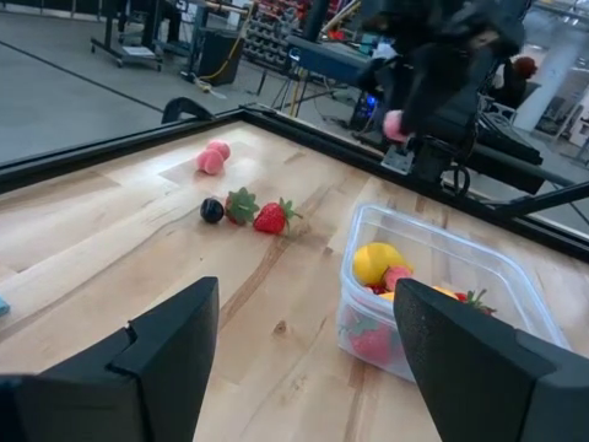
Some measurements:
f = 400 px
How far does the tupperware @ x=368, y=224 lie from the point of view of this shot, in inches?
The tupperware @ x=368, y=224 sits about 16.6 inches away.
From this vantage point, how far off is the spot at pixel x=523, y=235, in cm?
About 74.1 centimeters.
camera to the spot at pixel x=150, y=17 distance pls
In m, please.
3.632 meters.
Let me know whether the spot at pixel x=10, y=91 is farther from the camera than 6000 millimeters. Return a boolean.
False
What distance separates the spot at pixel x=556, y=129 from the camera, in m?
It's 4.125 meters away.
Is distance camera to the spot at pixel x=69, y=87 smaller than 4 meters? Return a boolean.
True
